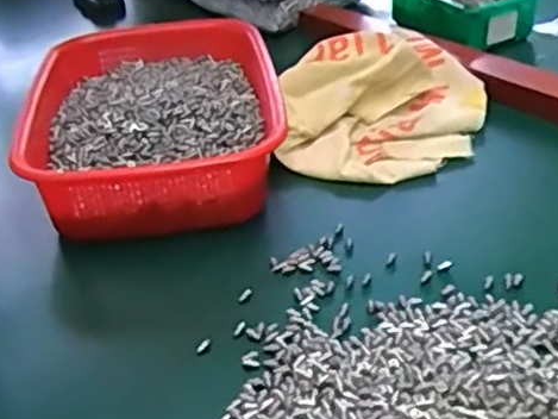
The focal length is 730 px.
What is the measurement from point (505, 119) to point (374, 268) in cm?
23.6

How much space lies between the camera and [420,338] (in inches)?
17.58

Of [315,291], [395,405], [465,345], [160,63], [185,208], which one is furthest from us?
[160,63]

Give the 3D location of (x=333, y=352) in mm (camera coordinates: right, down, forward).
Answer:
(32, 85, 436)

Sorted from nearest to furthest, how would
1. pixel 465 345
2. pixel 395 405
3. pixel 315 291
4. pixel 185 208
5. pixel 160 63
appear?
pixel 395 405 < pixel 465 345 < pixel 315 291 < pixel 185 208 < pixel 160 63

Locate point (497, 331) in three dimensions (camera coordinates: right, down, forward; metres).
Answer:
(0.130, 0.072, 0.448)

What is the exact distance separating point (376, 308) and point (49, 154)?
0.963 feet

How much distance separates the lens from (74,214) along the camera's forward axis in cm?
52.1

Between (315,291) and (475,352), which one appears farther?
(315,291)

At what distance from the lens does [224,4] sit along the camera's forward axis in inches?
35.94

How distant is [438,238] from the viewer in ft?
1.727

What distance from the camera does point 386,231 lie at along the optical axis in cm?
54.3

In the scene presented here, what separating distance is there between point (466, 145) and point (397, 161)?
0.060 meters

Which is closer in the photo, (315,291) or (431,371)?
(431,371)

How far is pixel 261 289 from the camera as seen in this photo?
0.500 metres

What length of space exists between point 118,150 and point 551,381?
33.9 centimetres

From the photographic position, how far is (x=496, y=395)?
1.312 ft

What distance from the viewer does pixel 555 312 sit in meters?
0.460

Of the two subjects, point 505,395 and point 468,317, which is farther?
point 468,317

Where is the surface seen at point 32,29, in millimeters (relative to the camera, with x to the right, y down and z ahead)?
(-464, -340, 1344)

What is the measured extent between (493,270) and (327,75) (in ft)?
0.820

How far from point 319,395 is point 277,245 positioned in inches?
5.65

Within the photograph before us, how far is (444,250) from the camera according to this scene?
0.516 meters
